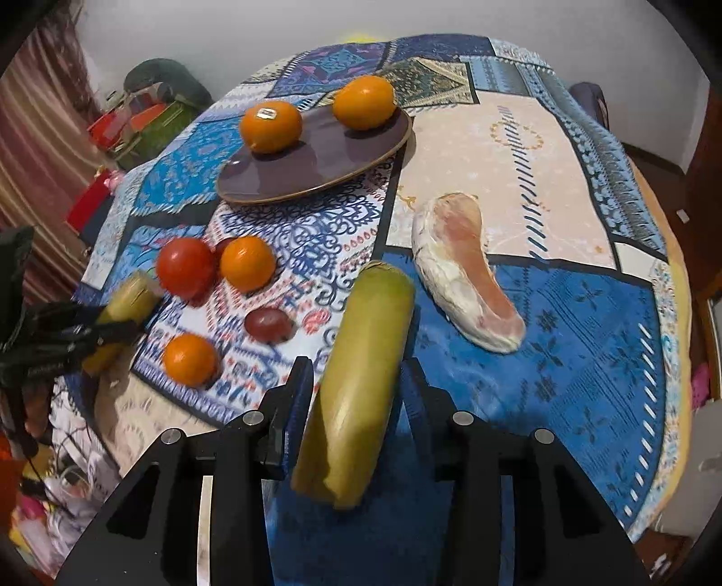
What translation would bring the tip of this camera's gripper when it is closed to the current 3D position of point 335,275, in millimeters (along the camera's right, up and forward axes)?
(-12, 50, 39)

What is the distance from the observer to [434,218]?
15.3 cm

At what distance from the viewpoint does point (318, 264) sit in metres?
0.174

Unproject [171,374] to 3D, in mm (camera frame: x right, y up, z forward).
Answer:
(-105, -44, 133)

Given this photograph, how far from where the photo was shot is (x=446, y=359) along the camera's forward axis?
132 mm

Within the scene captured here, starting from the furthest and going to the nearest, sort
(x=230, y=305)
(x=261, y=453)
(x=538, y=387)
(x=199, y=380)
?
1. (x=230, y=305)
2. (x=199, y=380)
3. (x=538, y=387)
4. (x=261, y=453)

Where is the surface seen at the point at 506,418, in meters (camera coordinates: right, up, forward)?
(0.073, -0.057, 0.110)

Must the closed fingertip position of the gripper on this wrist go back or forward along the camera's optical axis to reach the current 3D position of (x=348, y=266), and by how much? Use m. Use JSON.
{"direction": "forward", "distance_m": 0.041}

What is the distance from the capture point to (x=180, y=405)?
0.460ft

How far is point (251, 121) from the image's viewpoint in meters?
0.225

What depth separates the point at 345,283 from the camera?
16.4 cm

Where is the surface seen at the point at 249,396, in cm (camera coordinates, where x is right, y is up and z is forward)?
(-5.6, -5.3, 13.8)

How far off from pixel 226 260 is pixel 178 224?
0.502 feet

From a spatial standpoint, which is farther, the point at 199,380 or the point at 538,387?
the point at 199,380

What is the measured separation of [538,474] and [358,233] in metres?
0.163

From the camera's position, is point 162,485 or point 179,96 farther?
point 179,96

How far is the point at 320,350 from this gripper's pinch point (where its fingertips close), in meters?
0.026

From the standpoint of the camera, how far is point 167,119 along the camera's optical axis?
1.020 meters

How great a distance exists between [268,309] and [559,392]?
6.27 inches

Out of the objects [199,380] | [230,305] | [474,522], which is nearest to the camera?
[474,522]

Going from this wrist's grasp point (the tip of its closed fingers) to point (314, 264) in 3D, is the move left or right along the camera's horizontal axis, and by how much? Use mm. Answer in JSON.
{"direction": "left", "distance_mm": 25}

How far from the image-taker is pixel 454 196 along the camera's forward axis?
6.38 inches

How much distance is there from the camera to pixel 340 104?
216mm

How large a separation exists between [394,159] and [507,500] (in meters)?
0.243

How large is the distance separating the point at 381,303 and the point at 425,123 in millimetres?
221

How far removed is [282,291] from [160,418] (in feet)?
0.390
